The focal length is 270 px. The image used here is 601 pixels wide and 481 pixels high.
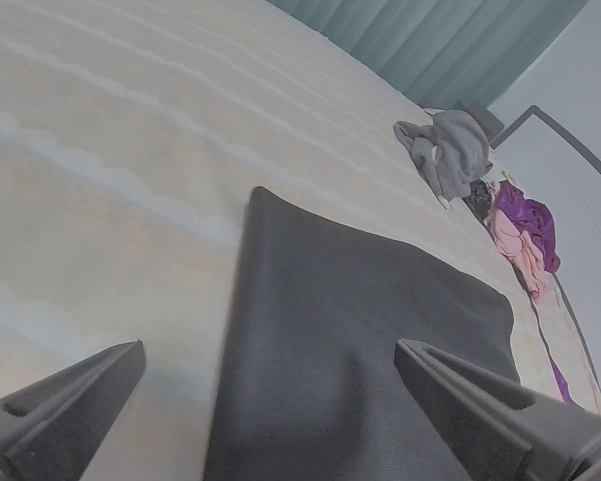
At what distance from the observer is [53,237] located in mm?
87

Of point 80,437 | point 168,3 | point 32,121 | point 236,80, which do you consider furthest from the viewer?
point 168,3

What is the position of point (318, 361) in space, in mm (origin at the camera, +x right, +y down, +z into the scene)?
(8, 54, 119)

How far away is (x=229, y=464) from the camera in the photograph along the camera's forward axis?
7.8 cm

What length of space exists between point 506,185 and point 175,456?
0.731 meters

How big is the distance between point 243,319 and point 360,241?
0.311ft

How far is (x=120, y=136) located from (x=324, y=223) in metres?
0.135

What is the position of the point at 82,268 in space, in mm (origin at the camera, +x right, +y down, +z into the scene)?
(-86, 13, 89)

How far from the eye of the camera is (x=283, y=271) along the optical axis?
0.441 feet

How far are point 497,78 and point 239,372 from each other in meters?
2.008

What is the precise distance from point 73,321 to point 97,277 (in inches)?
0.80

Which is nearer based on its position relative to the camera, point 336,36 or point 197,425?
point 197,425

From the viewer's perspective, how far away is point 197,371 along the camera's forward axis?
0.098 m

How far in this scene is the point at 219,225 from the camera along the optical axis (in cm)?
14.4

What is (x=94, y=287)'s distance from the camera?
0.293 feet

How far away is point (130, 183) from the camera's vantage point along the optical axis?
12.2 cm

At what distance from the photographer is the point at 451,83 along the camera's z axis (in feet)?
4.559

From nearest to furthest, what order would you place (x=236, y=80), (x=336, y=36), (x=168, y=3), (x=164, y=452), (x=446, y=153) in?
(x=164, y=452)
(x=236, y=80)
(x=168, y=3)
(x=446, y=153)
(x=336, y=36)

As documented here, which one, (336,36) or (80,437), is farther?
(336,36)

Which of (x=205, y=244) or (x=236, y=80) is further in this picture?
(x=236, y=80)

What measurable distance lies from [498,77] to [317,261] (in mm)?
1939

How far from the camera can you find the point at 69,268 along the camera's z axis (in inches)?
3.37

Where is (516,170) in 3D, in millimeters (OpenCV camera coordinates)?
(1059, -315, 1131)
